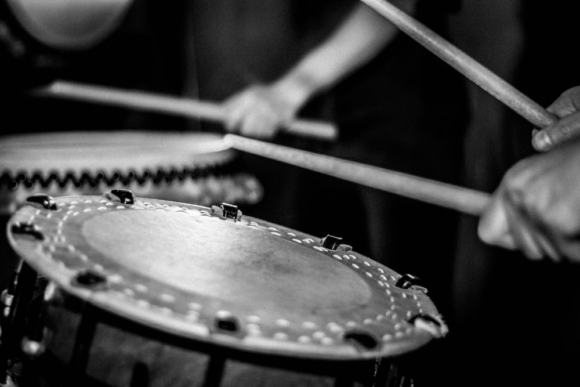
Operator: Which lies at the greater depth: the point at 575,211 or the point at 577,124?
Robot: The point at 577,124.
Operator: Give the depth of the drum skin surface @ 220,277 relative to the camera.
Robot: 66.8 cm.
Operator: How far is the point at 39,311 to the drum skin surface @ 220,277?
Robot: 14.4 cm.
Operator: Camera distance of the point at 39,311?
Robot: 67.0 cm.
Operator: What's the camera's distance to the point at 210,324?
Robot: 60.6 cm.
